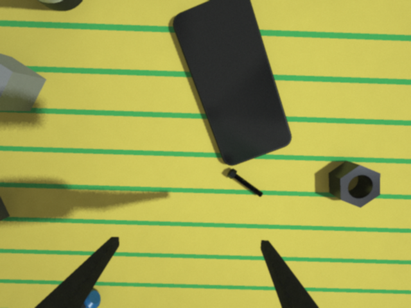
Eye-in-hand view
Query: Camera distance of the point at column 356, row 109? Report lengths in centimeters. Number only.
Result: 21.3
Query: The phone @ column 233, row 78: more than 29 cm from the lens or not? (yes/no)
Result: no
Query: Say how much deeper the point at column 19, row 299 sits than the block @ column 18, row 85. Report lengths in centimeters. Number only.
Result: 7.0
Query: is the point at column 91, row 248 more distant from the lens than the point at column 299, row 37
(yes/no)
Result: yes
Query: Estimate the distance from the camera to the bolt @ column 244, row 182. Report lengths in centimeters. Number only.
Result: 21.9
Query: Could you estimate how far the nut @ column 362, row 187 is from the camera? Report lengths in centimeters. Number only.
Result: 21.8
Query: Less than 10 cm between the lens and the point at column 87, row 43? (yes/no)
Result: no
